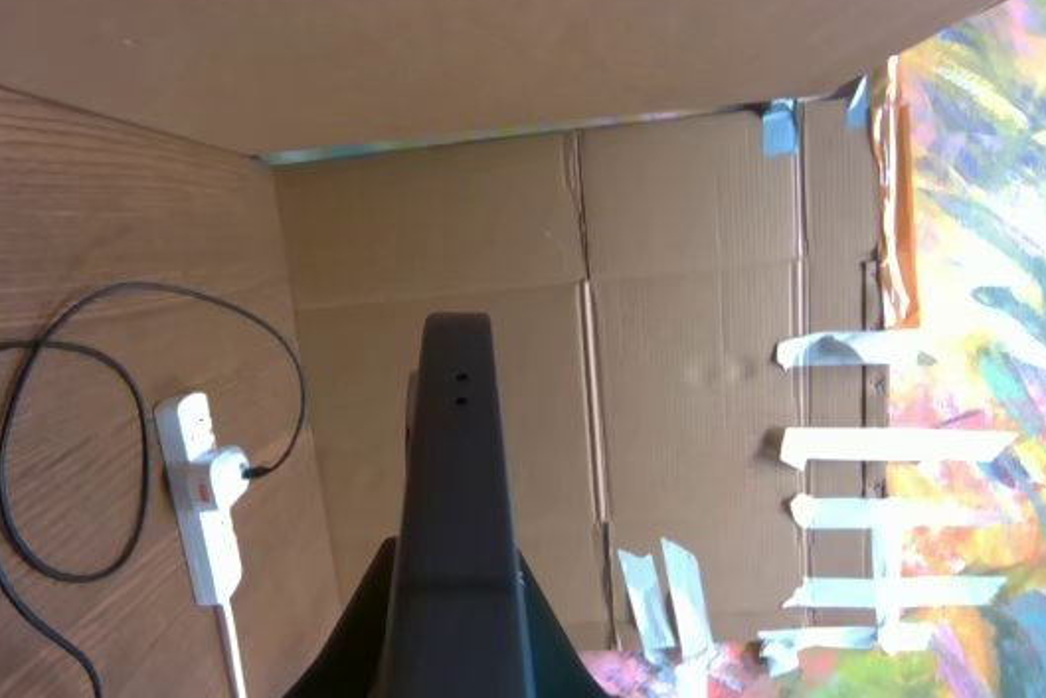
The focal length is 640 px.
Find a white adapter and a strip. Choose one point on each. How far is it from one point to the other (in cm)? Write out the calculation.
White adapter: pixel (206, 469), depth ≈ 58.1 cm
Strip: pixel (825, 443), depth ≈ 94.9 cm
Offset in the image plane ≈ 77.4 cm
Depth offset = 94.9 - 58.1 = 36.8 cm
Straight-line distance = √(offset in the image plane² + depth offset²) = √(77.4² + 36.8²) = 85.7 cm
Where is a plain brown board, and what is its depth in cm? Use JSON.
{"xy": [258, 68], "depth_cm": 47.6}
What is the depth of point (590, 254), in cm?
92.1
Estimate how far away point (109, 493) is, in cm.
51.1
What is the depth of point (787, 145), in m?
0.88
